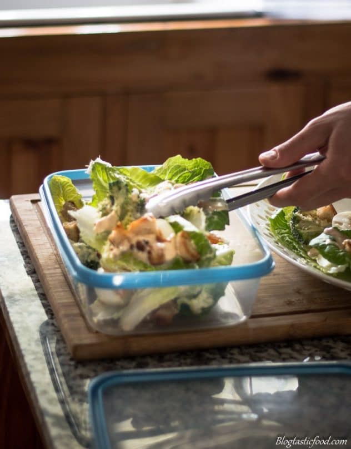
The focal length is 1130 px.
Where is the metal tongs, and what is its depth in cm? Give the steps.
Location: (227, 180)
Endpoints: (147, 208), (324, 158)
Size in the image = sqrt((324 - 147)^2 + (208 - 158)^2) = 184 px
Real size ≈ 17.6 cm
Distance from the camera = focal length * real size / size in the image = 1130 * 17.6 / 184 = 108.1 cm
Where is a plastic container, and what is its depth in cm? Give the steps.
Location: (161, 281)
Endpoints: (64, 264), (256, 289)
Size in the image = sqrt((256 - 64)^2 + (289 - 264)^2) = 194 px
Real size ≈ 17.7 cm
Distance from the camera = focal length * real size / size in the image = 1130 * 17.7 / 194 = 103.1 cm
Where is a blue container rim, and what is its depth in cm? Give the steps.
Location: (148, 275)
Endpoints: (54, 233), (267, 274)
Size in the image = sqrt((267 - 54)^2 + (274 - 233)^2) = 217 px
Real size ≈ 19.3 cm
Distance from the camera = focal length * real size / size in the image = 1130 * 19.3 / 217 = 100.5 cm
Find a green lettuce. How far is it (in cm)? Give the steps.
Location: (184, 169)
Endpoints: (153, 171), (212, 169)
Size in the image = sqrt((212 - 153)^2 + (171 - 169)^2) = 59 px
Real size ≈ 6.2 cm
Distance from the camera = focal length * real size / size in the image = 1130 * 6.2 / 59 = 118.7 cm
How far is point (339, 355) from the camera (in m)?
1.056
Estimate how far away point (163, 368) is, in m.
1.017
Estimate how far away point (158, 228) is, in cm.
103.7
